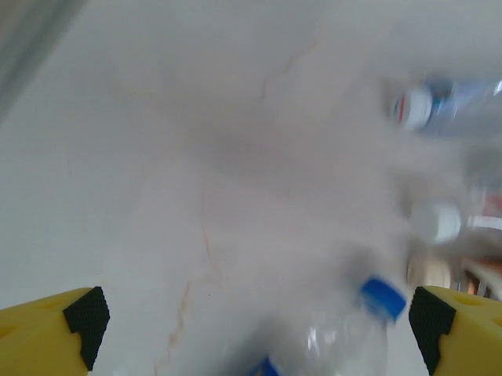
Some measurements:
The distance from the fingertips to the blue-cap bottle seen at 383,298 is 15.7 cm.
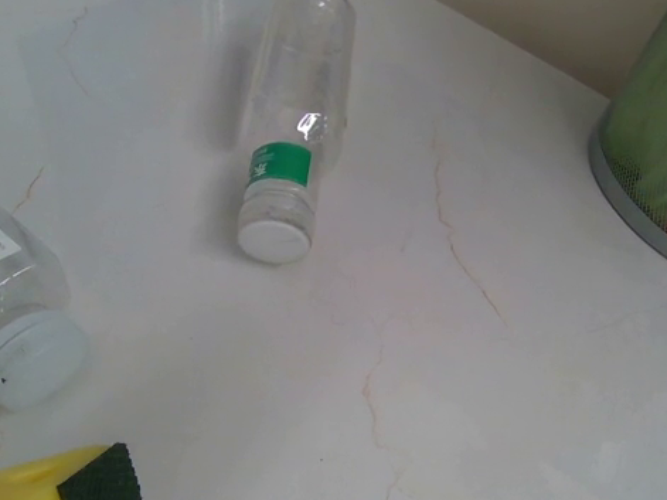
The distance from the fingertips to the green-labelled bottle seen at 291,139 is 25.2 cm.
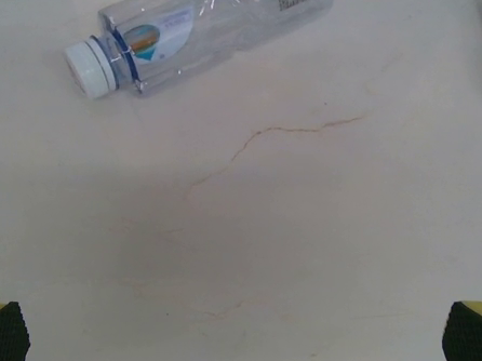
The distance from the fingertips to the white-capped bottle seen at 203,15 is 19.8 cm.
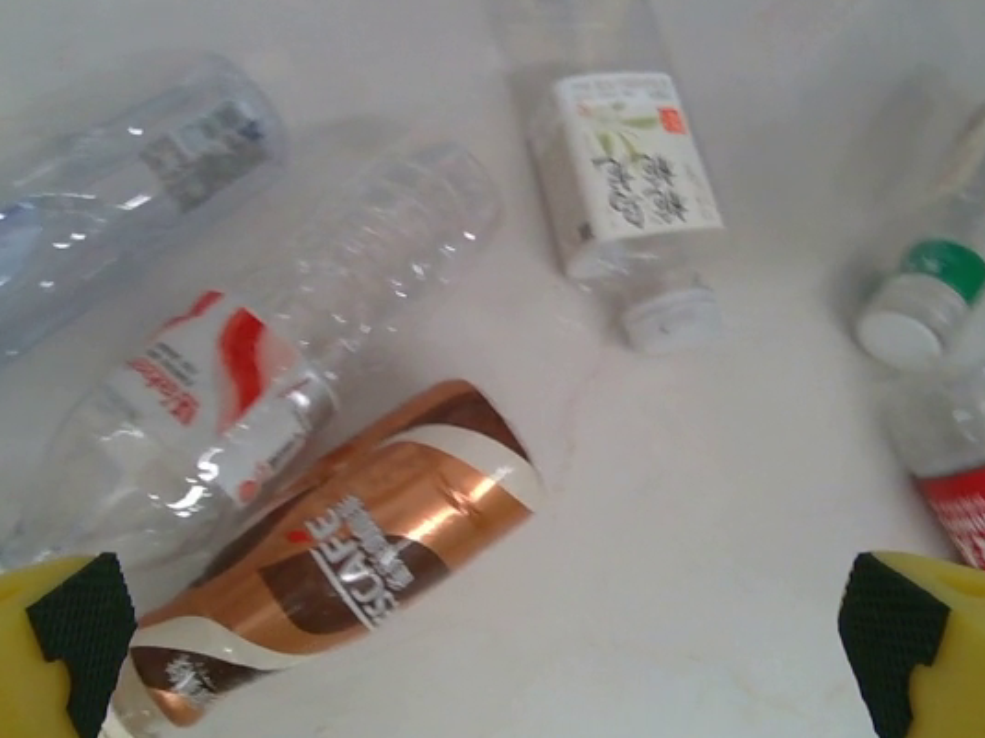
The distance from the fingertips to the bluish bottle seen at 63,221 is 21.8 cm.
